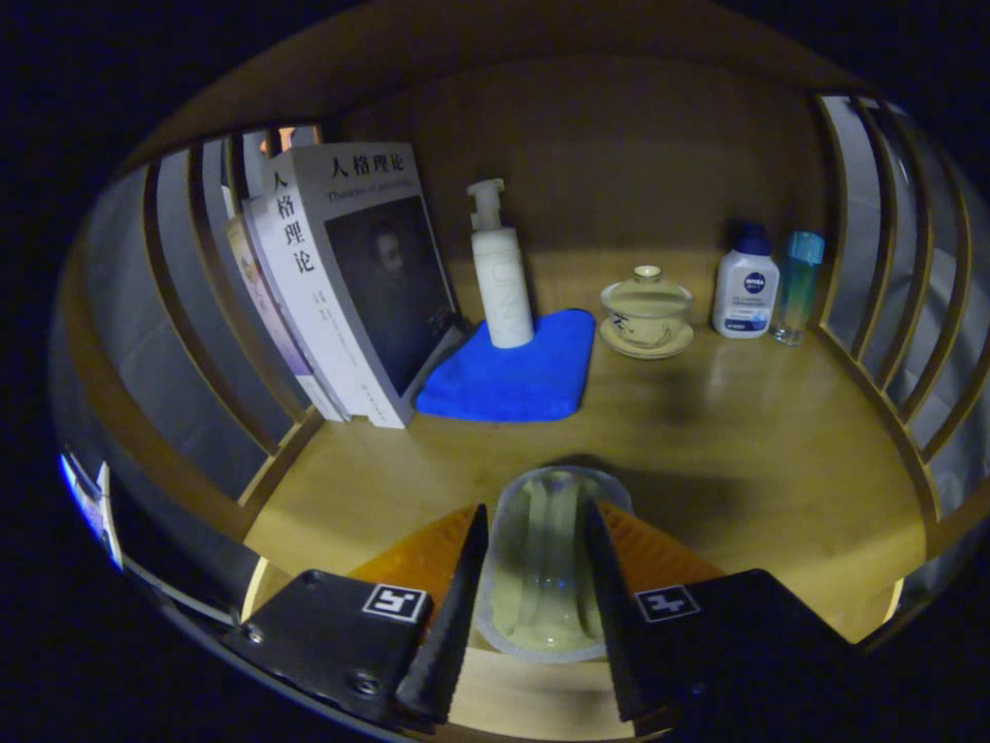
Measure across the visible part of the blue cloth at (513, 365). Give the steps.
Actual size ≈ 12.6 cm
Edges: (439, 365), (587, 365)
Size in pixels = 587 - 439 = 148 px
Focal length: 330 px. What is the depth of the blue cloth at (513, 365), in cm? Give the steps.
Depth = focal length · actual size / size in pixels = 330 · 12.6 / 148 = 28.1 cm
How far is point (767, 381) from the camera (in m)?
0.244
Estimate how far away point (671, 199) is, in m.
0.250
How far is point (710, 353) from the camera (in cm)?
29.0
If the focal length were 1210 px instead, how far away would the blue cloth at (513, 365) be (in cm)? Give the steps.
Depth = focal length · actual size / size in pixels = 1210 · 12.6 / 148 = 103.0 cm
